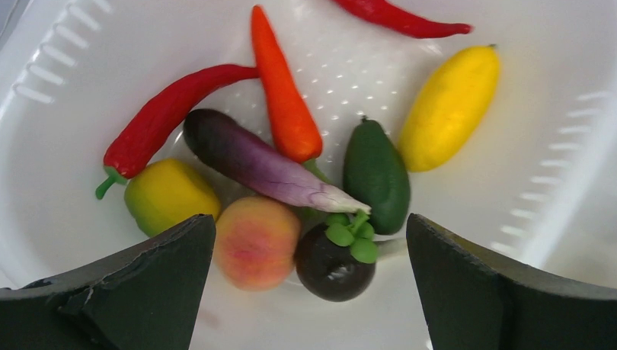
(1) Find the distance between the yellow pepper at (168, 194) and the camera. Tell me briefly.
Solution: Close to 25.5 cm.
(2) Distance of the green avocado at (376, 175) from the lens? Tell me briefly.
Solution: Estimated at 26.9 cm.
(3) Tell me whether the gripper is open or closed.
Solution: The gripper is open.
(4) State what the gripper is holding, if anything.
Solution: The gripper is not holding anything.
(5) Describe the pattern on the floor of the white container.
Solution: The floor of the container has a pattern of small dots.
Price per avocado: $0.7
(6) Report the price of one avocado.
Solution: One avocado costs $0.7.
(7) Does the surface at (340, 48) or the red chili at (168, 109) sit farther from the camera? Tell me briefly.
Solution: Looks like the surface at (340, 48).
(8) camera to the dark purple mangosteen at (335, 258) distance pls
Answer in a sentence.
Solution: I'd say 25.2 cm.
